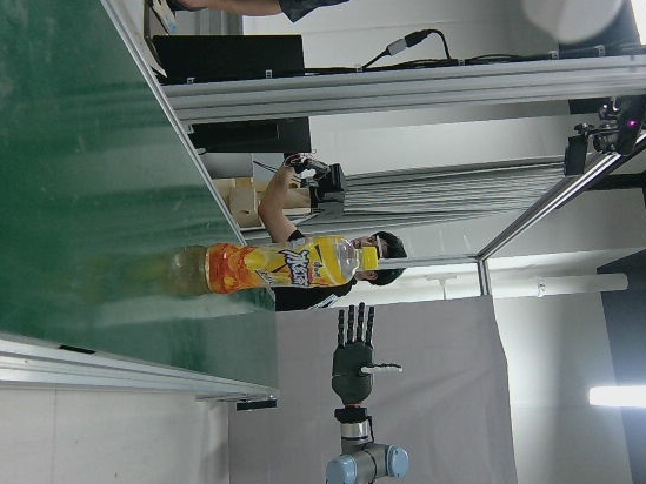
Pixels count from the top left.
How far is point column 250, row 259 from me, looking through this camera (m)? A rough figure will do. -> 0.7m.
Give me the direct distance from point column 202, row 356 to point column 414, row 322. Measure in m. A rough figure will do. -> 1.4m.
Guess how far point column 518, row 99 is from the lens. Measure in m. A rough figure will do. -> 0.8m.
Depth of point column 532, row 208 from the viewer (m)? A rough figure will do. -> 1.4m.
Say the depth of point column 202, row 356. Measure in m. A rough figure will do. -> 0.6m.
